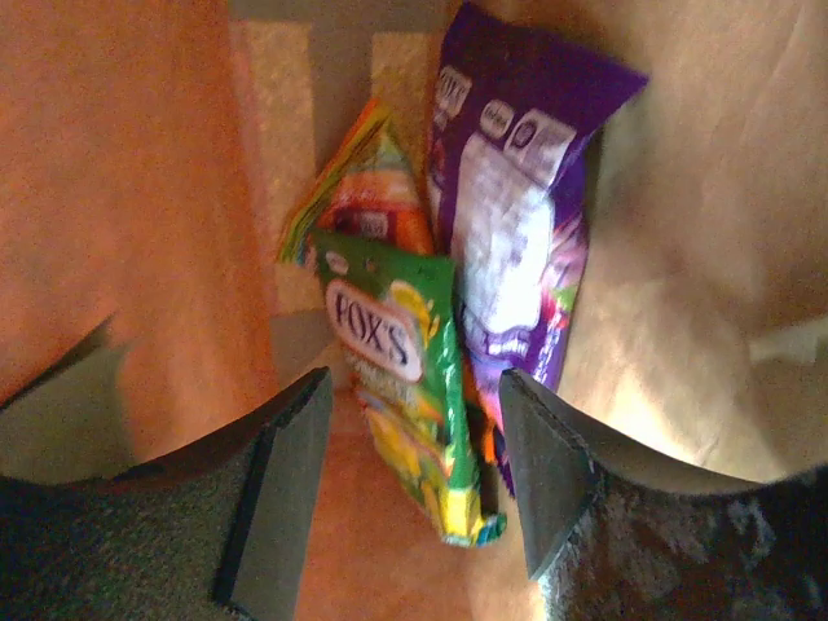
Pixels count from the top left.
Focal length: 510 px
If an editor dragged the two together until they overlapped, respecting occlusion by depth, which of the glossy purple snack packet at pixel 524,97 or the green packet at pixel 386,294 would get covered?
The green packet
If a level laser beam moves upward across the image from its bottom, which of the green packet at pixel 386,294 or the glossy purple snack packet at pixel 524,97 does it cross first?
The green packet
